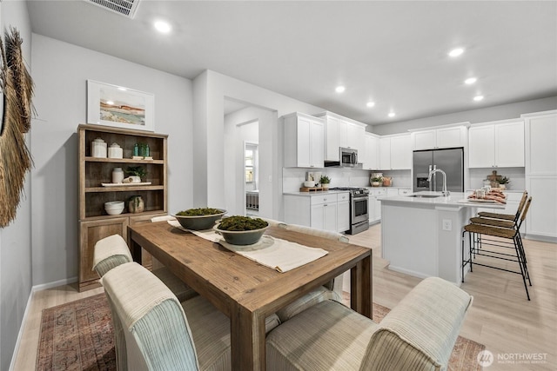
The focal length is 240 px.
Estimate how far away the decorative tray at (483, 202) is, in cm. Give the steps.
Opposite edges: (466, 200), (506, 203)
Actual size ≈ 41.6 cm
Size in the image = √((506 − 466)² + (203 − 200)²) = 40 px
Distance from the camera = focal length × actual size / size in the image = 240 × 41.6 / 40 = 249.6 cm
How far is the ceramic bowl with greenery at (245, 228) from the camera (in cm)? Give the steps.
Opposite edges: (215, 226), (268, 226)
Actual size ≈ 26.9 cm
Size in the image = 268 − 215 = 53 px
Distance from the camera = focal length × actual size / size in the image = 240 × 26.9 / 53 = 121.8 cm
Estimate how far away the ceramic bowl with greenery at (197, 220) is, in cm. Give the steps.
Opposite edges: (174, 216), (225, 211)
Actual size ≈ 34.2 cm
Size in the image = √((225 − 174)² + (216 − 211)²) = 51 px
Distance from the camera = focal length × actual size / size in the image = 240 × 34.2 / 51 = 160.9 cm
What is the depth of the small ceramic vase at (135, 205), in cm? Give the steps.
Opposite edges: (136, 195), (136, 213)
Actual size ≈ 21.5 cm
Size in the image = 213 − 195 = 18 px
Distance from the camera = focal length × actual size / size in the image = 240 × 21.5 / 18 = 286.7 cm
